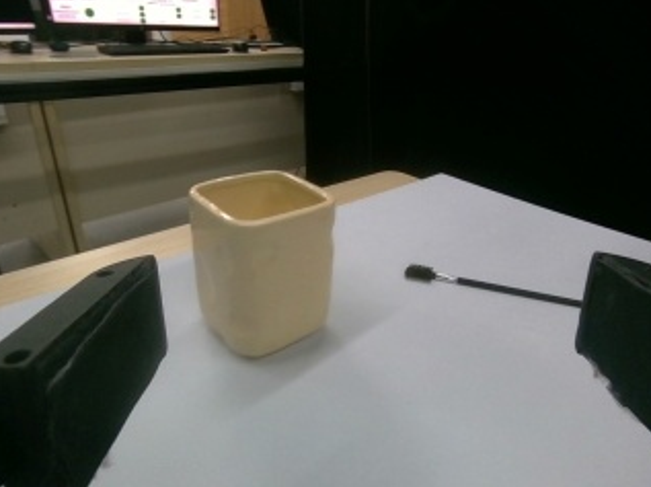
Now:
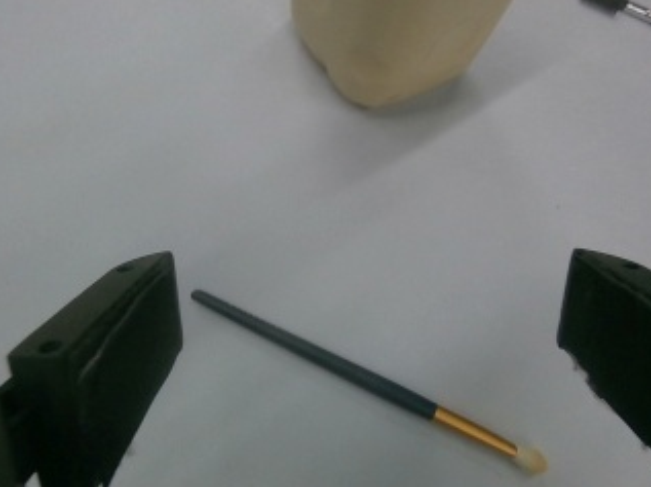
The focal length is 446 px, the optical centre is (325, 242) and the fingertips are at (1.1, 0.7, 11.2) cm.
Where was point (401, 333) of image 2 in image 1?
out of view
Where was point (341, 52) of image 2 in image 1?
[226, 320]
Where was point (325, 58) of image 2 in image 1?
[220, 330]
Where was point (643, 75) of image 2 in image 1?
[458, 311]
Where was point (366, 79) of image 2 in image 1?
[244, 333]
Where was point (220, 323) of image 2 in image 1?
out of view
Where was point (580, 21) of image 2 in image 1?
[407, 289]
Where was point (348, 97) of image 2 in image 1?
[239, 353]
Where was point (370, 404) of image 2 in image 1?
out of view
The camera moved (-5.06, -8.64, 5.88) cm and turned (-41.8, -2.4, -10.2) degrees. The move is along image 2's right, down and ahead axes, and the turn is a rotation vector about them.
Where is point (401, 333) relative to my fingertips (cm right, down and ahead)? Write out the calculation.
Match in image 1: out of view, so can't triangulate
Depth by eye ≈ 19.3 cm
Right of the camera = (x - centre x) × depth / focal length = (401 - 325) × 19.3 / 446 = 3.3 cm
Down from the camera = (y - centre y) × depth / focal length = (333 - 242) × 19.3 / 446 = 3.9 cm
From the fingertips = (right, down, depth) - fingertips = (3.3, 3.9, 19.3) - (1.1, 0.7, 11.2) = (2.2, 3.2, 8.1) cm
Would closing now pinch that exact spot? no
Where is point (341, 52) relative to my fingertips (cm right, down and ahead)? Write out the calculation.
Match in image 1: (226, 320)
Lens distortion: small
Without the rotation = (226, 320) rotated by (41.8, 2.4, 10.2) degrees = (250, -55)
Disparity in y = -55 - 52 = -107 px
Pixels from centre = -55 - 242 = -297 px
Depth = (focal length × move down - pixels from centre × move ahead) / disparity = (446 × (-8.64) - (-297) × 5.88) / (-107) = (-3853.44 - (-1746.36)) / (-107) = -2107.08 / (-107) = 19.7 cm
Right of the camera = (x - centre x) × depth / focal length = (341 - 325) × 19.7 / 446 = 0.7 cm
Down from the camera = (y - centre y) × depth / focal length = (52 - 242) × 19.7 / 446 = -8.4 cm
From the fingertips = (right, down, depth) - fingertips = (0.7, -8.4, 19.7) - (1.1, 0.7, 11.2) = (-0.4, -9.1, 8.5) cm
Would closing now pinch that exact spot? no
